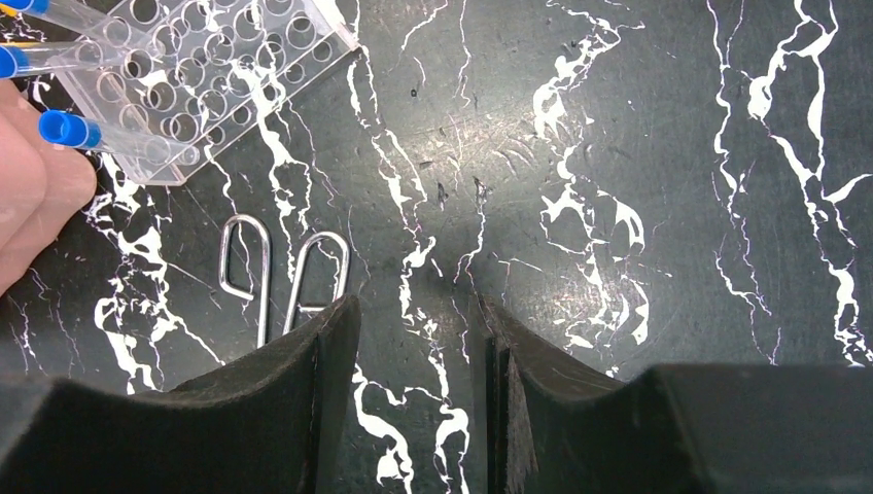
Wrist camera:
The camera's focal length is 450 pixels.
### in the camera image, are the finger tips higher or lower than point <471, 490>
The finger tips are higher in the camera image.

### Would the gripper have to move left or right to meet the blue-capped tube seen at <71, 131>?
Left, judging by the image.

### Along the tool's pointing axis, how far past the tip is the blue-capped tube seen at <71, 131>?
Still 2.5 inches.

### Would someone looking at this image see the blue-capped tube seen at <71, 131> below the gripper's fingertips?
No.

